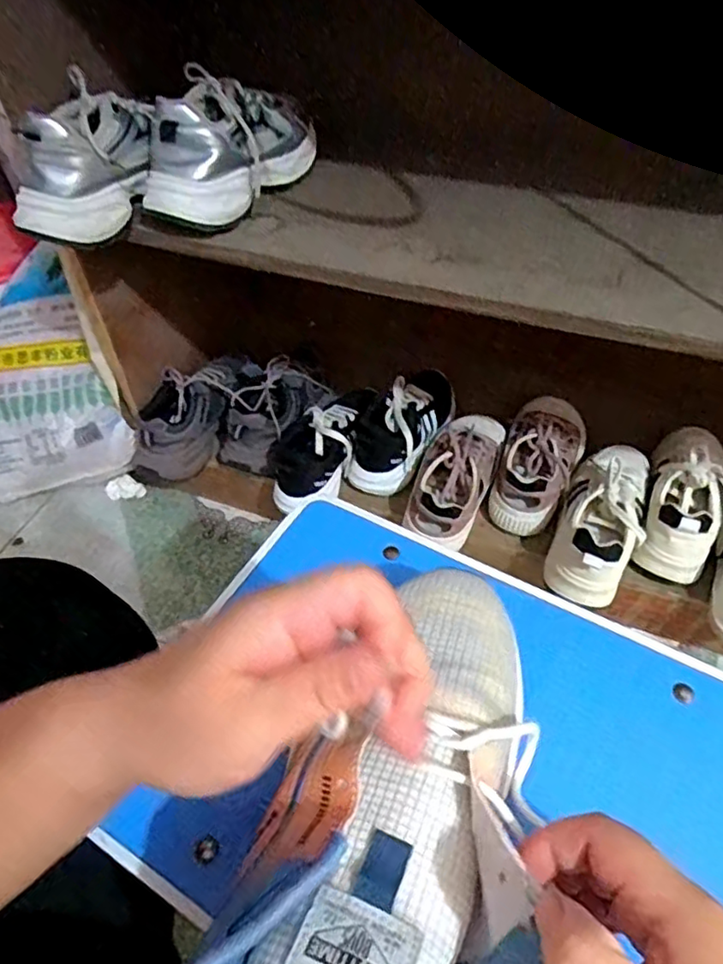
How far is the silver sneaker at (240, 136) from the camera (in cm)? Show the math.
Edges: (149, 146), (316, 146)
Physical span parallel to the image plane ≈ 17.7 cm
Span in pixels = 316 - 149 = 167 px
Focal length ≈ 610 px
Depth = focal length * physical span / span in pixels = 610 * 17.7 / 167 = 64.7 cm
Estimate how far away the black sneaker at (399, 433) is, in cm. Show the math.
Edges: (438, 371), (358, 491)
Physical span parallel to the image plane ≈ 20.7 cm
Span in pixels = sqrt((438 - 358)^2 + (491 - 371)^2) = 144 px
Depth = focal length * physical span / span in pixels = 610 * 20.7 / 144 = 87.7 cm
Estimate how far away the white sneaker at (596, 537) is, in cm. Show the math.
Edges: (627, 445), (575, 604)
Physical span parallel to the image plane ≈ 20.8 cm
Span in pixels = sqrt((627 - 575)^2 + (604 - 445)^2) = 167 px
Depth = focal length * physical span / span in pixels = 610 * 20.8 / 167 = 76.0 cm
